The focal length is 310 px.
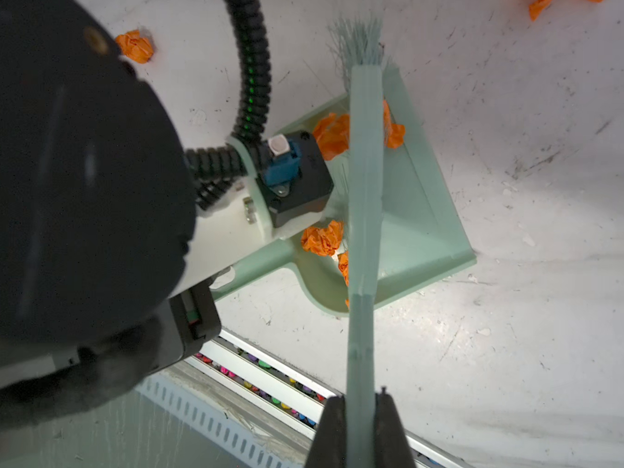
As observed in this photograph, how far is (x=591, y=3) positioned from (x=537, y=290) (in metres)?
0.18

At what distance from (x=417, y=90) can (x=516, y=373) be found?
0.705ft

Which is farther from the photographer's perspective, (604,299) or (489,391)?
(489,391)

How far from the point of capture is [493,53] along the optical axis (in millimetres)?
194

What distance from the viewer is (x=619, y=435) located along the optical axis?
0.20 metres

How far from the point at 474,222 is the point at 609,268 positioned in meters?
0.09

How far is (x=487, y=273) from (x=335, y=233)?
11.8 cm

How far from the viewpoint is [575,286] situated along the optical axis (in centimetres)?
19.3

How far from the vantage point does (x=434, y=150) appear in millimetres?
219

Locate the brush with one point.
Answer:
(364,182)

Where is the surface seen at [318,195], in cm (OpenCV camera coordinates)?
(0.4, -1.6, 14.2)

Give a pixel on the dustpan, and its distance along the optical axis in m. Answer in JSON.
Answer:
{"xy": [417, 225], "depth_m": 0.231}

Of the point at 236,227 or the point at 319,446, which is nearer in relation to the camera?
the point at 319,446

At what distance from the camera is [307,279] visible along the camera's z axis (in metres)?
0.24

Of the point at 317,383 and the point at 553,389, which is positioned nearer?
the point at 553,389

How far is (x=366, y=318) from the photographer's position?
9.8 centimetres

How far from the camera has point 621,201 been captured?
0.576 feet

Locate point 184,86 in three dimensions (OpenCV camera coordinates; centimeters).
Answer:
(-11.3, -12.6, 30.3)

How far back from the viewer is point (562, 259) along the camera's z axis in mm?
195
